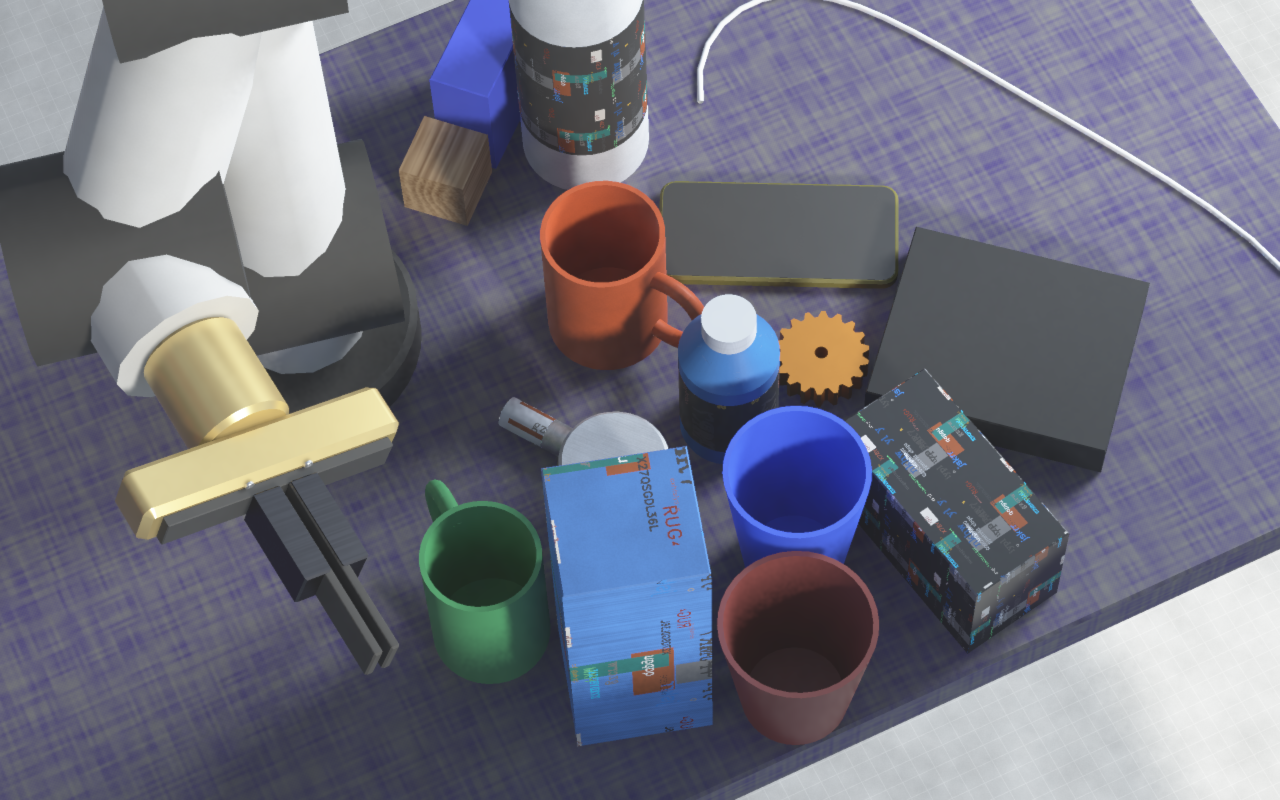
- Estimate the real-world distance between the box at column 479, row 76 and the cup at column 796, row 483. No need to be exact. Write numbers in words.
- one foot
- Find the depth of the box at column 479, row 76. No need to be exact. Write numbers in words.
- six feet
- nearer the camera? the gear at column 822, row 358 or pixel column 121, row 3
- pixel column 121, row 3
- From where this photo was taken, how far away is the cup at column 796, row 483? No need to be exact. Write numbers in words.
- six feet
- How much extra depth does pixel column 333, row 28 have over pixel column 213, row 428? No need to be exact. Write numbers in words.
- five feet
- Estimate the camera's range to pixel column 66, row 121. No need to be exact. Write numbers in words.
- ten feet
